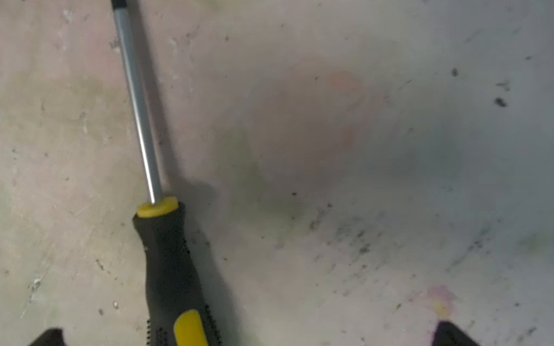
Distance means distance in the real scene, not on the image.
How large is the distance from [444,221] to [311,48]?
8.2cm

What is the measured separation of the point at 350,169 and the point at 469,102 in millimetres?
50

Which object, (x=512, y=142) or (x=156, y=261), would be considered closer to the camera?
(x=156, y=261)

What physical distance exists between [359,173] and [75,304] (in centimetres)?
11.6

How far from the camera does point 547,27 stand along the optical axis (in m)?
0.140

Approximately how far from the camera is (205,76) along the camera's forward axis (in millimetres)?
124

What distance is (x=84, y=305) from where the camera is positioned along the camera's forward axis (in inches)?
5.42

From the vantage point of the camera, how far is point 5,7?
0.350 ft

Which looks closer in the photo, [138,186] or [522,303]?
[138,186]

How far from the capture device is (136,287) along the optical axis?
140 mm

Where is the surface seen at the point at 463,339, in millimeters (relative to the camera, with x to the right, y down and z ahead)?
(43, 35, 96)

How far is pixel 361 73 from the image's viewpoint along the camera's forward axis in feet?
0.438

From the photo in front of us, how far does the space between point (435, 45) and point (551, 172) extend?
6.8cm

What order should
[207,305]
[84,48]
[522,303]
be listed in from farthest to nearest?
[522,303]
[207,305]
[84,48]

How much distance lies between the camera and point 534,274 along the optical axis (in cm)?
16.7

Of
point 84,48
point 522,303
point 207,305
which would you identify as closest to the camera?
point 84,48

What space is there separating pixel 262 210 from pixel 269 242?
0.012 m

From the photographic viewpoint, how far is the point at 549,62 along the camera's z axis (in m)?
0.144

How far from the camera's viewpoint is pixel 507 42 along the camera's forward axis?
13.9 centimetres

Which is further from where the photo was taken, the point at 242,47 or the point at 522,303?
the point at 522,303

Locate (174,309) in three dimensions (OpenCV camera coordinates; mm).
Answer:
(-35, 42, 126)

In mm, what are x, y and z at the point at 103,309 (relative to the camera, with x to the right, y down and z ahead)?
(-66, 48, 139)

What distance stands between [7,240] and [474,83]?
7.01 inches
